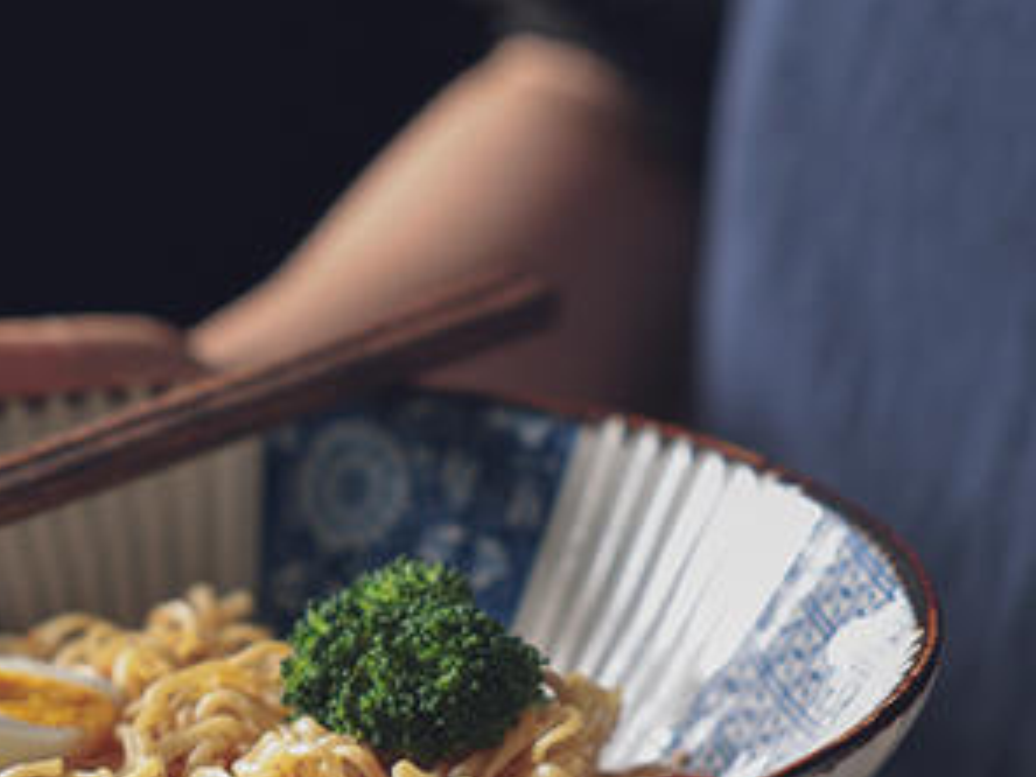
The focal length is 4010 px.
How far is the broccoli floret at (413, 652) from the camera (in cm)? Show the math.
Opposite edges: (281, 667), (545, 668)
Real span ≈ 3.8 cm
Span in pixels = √((545 - 281)² + (668 - 667)²) = 264 px
Depth = focal length · real span / span in pixels = 4010 · 3.8 / 264 = 57.7 cm
